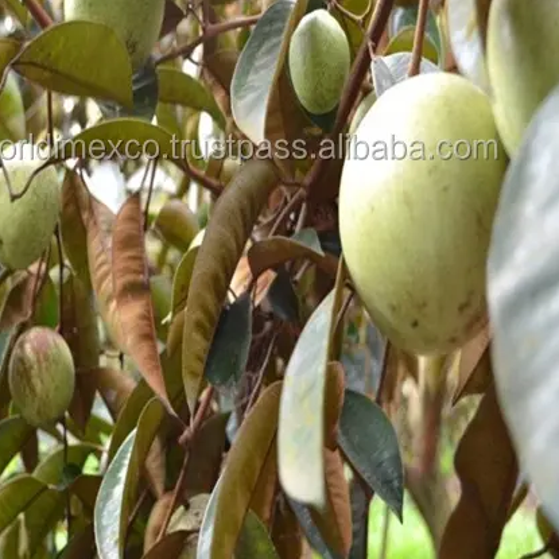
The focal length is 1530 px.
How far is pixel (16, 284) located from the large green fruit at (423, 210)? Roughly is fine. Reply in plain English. Going straight from pixel (16, 284) to the large green fruit at (423, 210) covers 45 centimeters.
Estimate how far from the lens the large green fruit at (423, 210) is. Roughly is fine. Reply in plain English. The camera sees the large green fruit at (423, 210) at a depth of 48 centimeters.
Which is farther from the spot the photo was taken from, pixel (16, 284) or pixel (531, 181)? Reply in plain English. Seen from the camera, of pixel (16, 284) and pixel (531, 181) the further one is pixel (16, 284).
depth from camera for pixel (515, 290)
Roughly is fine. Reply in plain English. Pixel (515, 290) has a depth from the camera of 36 centimeters.
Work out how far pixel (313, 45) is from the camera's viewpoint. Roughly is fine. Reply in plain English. The depth of pixel (313, 45) is 66 centimeters.
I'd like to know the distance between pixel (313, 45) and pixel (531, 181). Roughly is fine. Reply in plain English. As the crow flies, pixel (313, 45) to pixel (531, 181) is 29 centimeters.
